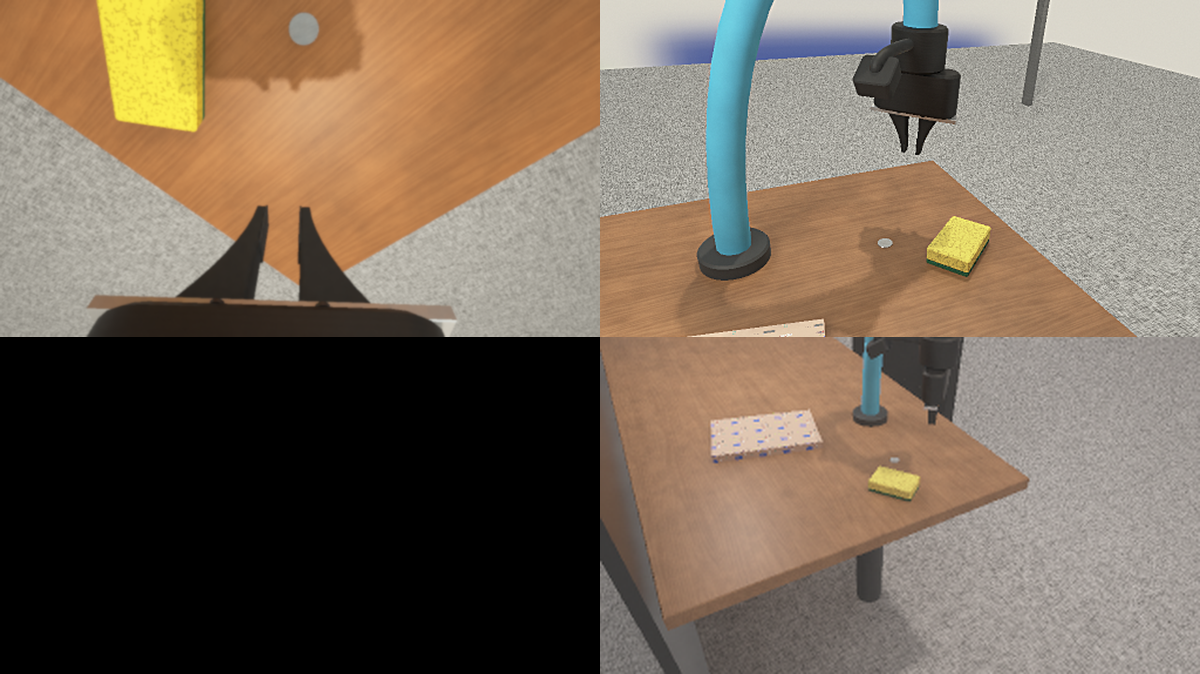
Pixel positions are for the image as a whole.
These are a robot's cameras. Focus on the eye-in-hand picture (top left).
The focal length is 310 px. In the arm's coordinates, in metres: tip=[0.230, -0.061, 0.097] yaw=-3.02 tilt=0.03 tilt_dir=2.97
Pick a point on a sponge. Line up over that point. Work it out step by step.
Sponge: at (156, 60)
Spot straight below the gripper: (288, 125)
Error right in the image: about -0.087 m
Error up in the image: about 0.057 m
Image right, in the arm's axes = (cos(yaw), sin(yaw)) = (cos(-3.02), sin(-3.02)) = (-0.993, -0.121)
Image up, in the arm's axes = (-sin(yaw), cos(yaw)) = (0.121, -0.993)
Move = error right * image right + error up * image up = -0.087 * (-0.993, -0.121) + 0.057 * (0.121, -0.993) = (0.093, -0.046) m
Target = tip + move = (0.230, -0.061) + (0.093, -0.046) = (0.323, -0.107) m
Distance to move = sqrt(0.093^2 + (-0.046)^2) = 0.104 m
Already lined up (within 0.02 m)? 0.104 >= 0.02, so no
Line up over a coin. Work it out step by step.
Coin: at (303, 28)
Spot straight below the gripper: (288, 125)
Error right in the image: about 0.011 m
Error up in the image: about 0.075 m
Image right, in the arm's axes = (cos(yaw), sin(yaw)) = (cos(-3.02), sin(-3.02)) = (-0.993, -0.121)
Image up, in the arm's axes = (-sin(yaw), cos(yaw)) = (0.121, -0.993)
Move = error right * image right + error up * image up = 0.011 * (-0.993, -0.121) + 0.075 * (0.121, -0.993) = (-0.002, -0.076) m
Target = tip + move = (0.230, -0.061) + (-0.002, -0.076) = (0.228, -0.137) m
Distance to move = sqrt((-0.002)^2 + (-0.076)^2) = 0.076 m
Already lined up (within 0.02 m)? 0.076 >= 0.02, so no
